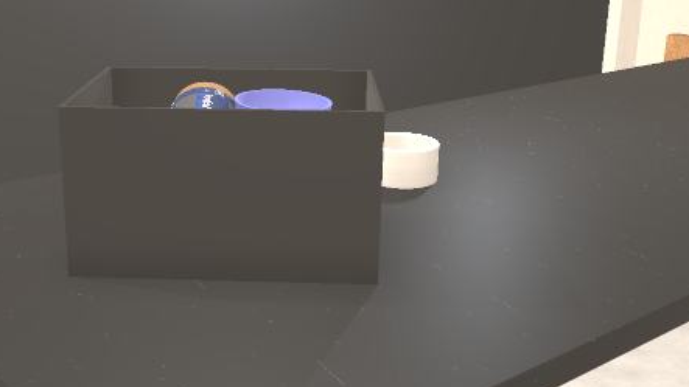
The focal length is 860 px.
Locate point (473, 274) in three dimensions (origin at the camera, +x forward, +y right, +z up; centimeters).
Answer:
(86.5, 12.6, -7.9)

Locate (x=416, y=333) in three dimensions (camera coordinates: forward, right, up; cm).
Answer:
(74.5, 6.0, -11.8)

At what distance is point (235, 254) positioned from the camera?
2.686ft

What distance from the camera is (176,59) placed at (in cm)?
146.6

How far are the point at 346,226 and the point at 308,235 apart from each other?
0.119 feet

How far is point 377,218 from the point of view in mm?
811

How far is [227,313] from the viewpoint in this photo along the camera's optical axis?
2.508 feet

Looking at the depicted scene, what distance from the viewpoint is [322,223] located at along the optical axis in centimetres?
81.1

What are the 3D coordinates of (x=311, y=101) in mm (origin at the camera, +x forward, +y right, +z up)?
(919, -35, 99)

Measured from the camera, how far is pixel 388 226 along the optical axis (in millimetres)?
981

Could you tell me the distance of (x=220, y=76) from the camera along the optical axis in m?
0.958

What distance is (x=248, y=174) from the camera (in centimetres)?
79.3

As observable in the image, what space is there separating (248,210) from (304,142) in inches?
3.36

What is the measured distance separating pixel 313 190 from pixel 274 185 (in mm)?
36

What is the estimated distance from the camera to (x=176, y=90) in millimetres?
962
